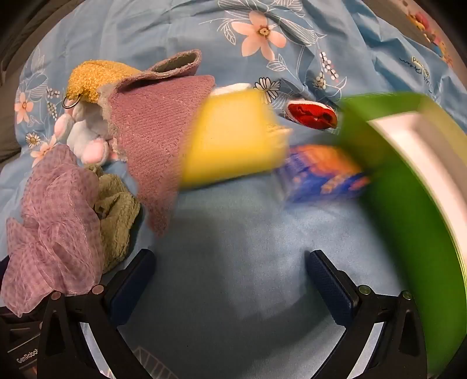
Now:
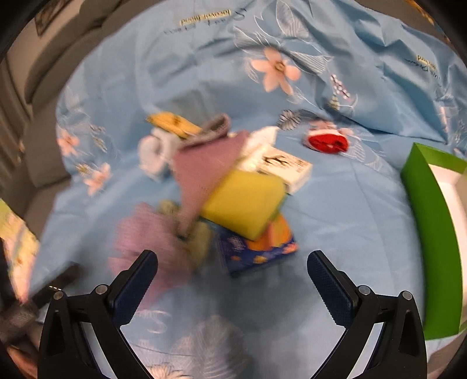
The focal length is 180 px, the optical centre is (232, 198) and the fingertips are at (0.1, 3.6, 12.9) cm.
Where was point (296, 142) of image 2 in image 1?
[273, 113]
